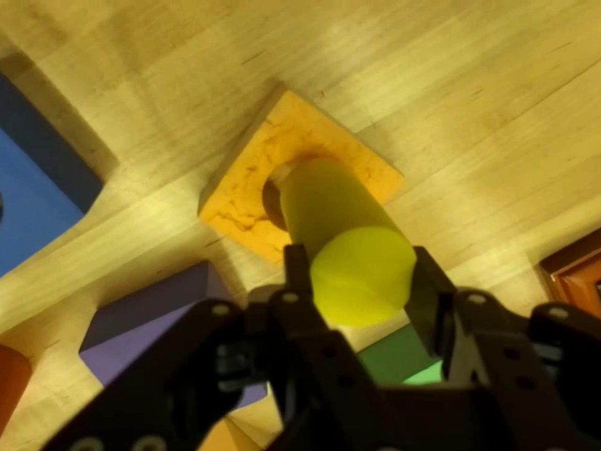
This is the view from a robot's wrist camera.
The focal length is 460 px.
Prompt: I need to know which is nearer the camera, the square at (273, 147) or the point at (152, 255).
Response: It's the square at (273, 147).

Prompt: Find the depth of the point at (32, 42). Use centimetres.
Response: I'd say 19.7 centimetres.

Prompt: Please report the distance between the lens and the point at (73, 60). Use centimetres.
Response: Roughly 20.2 centimetres.

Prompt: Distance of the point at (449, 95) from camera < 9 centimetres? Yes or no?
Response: no

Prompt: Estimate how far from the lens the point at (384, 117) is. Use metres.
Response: Around 0.233 metres.

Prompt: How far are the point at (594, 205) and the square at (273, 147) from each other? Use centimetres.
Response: 19.3 centimetres

